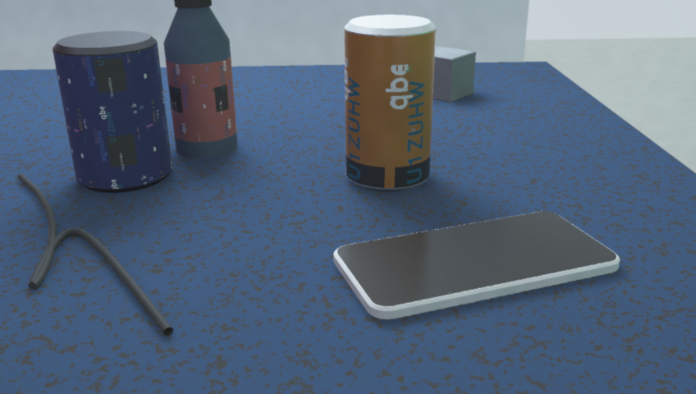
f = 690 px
is the can at <114, 109> nearer to camera compared to the phone at <469, 263>
Reply YES or NO.
Answer:
NO
How far is the can at <114, 109> located from the phone at <469, 263> (centimeters)?
Answer:
27.6 cm
distance camera pixel <512, 281>
Use centimeters.
Answer:
38.1 cm
I'd like the distance from the camera to the cube at <453, 74>. Use centimeters.
Answer:
73.0 cm
